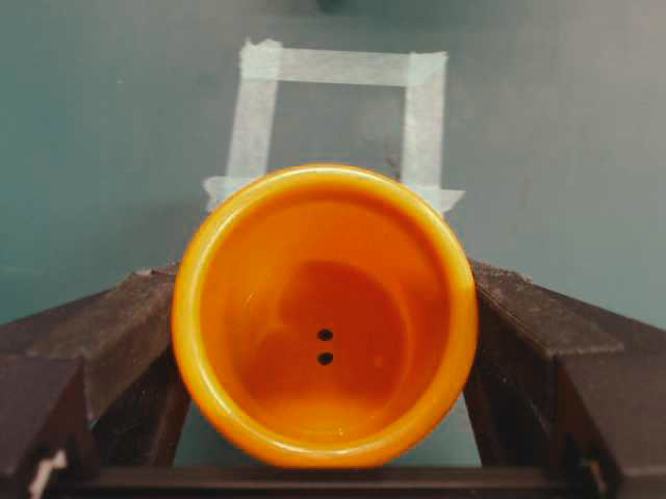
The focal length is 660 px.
**which of point (87, 315) and point (392, 348) does the camera see from farther away**
Point (392, 348)

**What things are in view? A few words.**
Orange cup, pale tape, dark gripper

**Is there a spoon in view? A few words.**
No, there isn't

**Which sits further from the lens, point (413, 73) or the cup @ (325, 317)?**
Point (413, 73)

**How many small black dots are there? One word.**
Two

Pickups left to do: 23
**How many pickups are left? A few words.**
23 pickups

